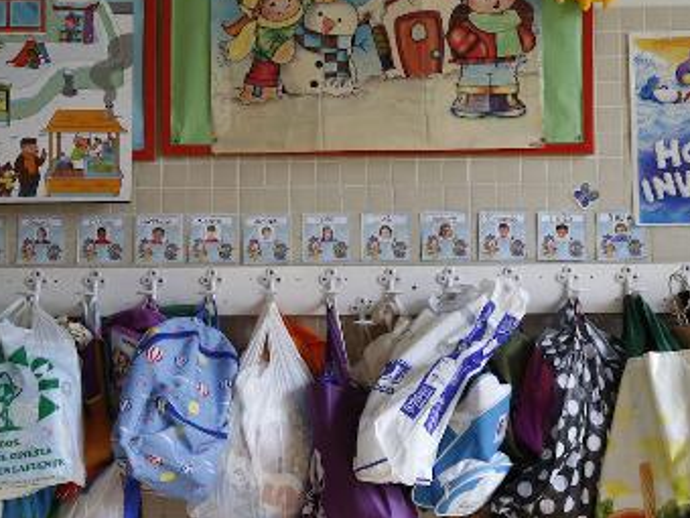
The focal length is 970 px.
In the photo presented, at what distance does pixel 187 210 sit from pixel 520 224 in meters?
0.69

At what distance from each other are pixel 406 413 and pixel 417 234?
438mm

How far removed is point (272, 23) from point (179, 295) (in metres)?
0.59

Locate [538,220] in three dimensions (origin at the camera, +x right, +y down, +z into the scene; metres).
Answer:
(0.40, -0.08, 2.01)

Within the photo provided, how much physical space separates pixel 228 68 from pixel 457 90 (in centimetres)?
47

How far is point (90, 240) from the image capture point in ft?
6.59

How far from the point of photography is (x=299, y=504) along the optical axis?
183 cm

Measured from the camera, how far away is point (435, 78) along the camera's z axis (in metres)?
1.98

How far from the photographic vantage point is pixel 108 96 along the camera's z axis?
198 cm

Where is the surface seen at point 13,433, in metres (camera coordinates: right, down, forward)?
(-0.59, 0.31, 1.72)

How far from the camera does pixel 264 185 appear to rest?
2.02 m

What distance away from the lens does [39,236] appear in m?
2.01

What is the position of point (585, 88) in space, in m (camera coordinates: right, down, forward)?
(0.50, -0.35, 2.00)

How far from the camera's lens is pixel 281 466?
1.82 meters

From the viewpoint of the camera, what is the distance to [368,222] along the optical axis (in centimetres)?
201

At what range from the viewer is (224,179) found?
2018 millimetres

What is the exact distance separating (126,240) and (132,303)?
0.14 m

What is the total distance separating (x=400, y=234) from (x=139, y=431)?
66 centimetres
